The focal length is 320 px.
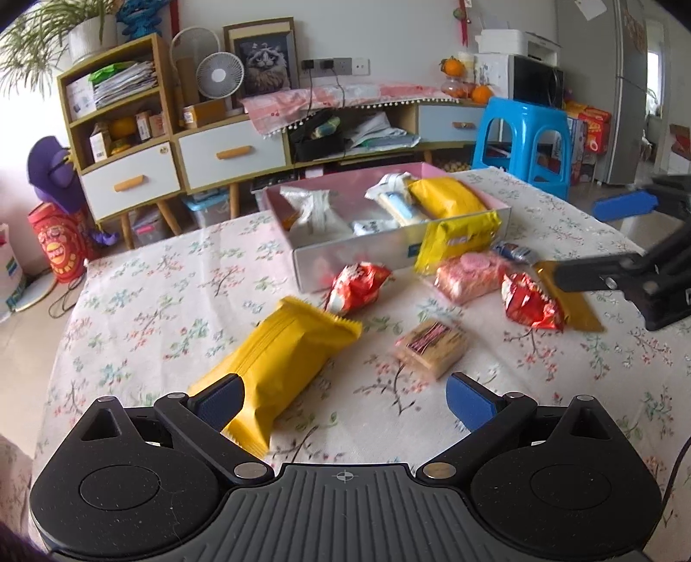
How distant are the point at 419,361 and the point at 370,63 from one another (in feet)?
4.79

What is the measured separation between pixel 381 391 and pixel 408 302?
9.3cm

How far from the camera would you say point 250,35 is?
0.91 meters

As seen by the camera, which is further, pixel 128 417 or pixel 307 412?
pixel 307 412

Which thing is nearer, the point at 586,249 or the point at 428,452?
the point at 428,452

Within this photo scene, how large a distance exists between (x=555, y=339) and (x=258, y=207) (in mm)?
1188

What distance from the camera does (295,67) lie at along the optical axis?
1.06 meters

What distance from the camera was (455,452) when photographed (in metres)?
0.07

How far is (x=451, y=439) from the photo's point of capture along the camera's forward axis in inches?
6.90

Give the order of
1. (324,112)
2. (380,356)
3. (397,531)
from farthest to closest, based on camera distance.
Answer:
(324,112) > (380,356) > (397,531)

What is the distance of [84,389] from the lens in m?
0.21

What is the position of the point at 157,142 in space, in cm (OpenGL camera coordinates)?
(-63.0, 52.1, -85.2)

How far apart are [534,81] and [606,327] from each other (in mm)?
1553

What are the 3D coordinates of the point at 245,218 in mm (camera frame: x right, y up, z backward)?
(-146, 116, -443)

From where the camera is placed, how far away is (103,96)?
66.6 cm

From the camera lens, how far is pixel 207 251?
14.84 inches

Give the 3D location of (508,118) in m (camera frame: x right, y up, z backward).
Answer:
(0.608, 0.678, -0.963)

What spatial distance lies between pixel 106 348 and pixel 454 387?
0.31 metres

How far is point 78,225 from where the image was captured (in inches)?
36.69

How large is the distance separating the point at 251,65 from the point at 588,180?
77.61 inches

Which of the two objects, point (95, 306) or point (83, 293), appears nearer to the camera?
point (95, 306)

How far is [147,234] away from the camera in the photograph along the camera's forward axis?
105.4 cm

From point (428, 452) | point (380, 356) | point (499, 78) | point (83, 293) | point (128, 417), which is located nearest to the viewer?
point (128, 417)
